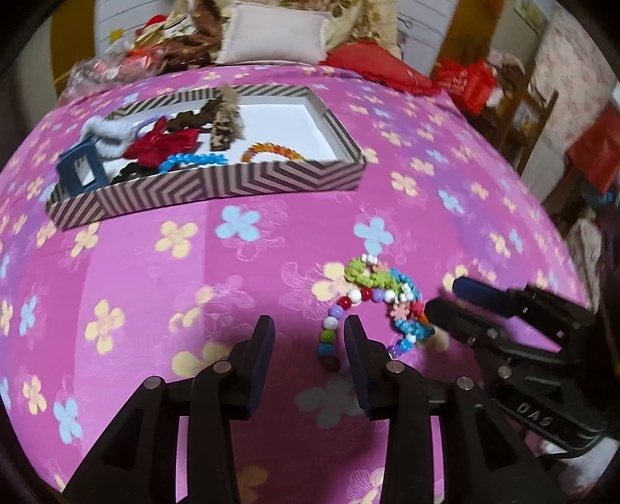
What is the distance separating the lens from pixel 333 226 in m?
0.20

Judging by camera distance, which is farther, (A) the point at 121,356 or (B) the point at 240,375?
(A) the point at 121,356

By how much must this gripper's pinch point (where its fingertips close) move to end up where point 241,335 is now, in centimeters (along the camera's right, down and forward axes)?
(-4.3, 1.2, 1.0)

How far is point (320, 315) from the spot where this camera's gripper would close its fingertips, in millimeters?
27

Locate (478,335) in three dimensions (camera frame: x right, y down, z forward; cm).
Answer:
(9.0, 4.0, 10.0)

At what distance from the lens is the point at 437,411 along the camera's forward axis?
0.06m

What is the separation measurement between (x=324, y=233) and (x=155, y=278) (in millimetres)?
138

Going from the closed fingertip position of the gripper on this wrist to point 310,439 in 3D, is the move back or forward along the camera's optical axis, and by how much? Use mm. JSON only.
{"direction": "back", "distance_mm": 19}

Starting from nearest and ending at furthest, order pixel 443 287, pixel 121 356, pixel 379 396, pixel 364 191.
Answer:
pixel 379 396 → pixel 121 356 → pixel 443 287 → pixel 364 191

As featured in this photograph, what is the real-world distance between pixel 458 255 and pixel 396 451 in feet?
0.73

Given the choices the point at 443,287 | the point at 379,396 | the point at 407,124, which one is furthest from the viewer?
the point at 407,124

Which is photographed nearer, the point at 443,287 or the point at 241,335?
the point at 241,335

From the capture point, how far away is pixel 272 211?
199 millimetres

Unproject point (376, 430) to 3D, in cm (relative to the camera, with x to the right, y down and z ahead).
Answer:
(4.2, 10.8, 11.9)

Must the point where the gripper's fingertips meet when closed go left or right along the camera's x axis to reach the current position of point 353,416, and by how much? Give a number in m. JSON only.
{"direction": "right", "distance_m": 0.027}

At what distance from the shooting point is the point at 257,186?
19.5 centimetres

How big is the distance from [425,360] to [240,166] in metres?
0.20

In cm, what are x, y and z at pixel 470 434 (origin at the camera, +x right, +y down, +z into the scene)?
(4.4, 4.8, 4.1)

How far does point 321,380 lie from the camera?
134mm

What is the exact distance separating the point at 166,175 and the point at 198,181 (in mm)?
28

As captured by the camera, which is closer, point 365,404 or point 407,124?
point 365,404

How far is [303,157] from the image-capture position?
23.4cm

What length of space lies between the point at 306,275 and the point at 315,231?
4.3cm

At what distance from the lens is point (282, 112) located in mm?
306

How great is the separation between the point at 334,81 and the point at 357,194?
454 mm

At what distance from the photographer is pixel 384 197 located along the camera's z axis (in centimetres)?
23.6

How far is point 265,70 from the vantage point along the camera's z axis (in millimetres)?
430
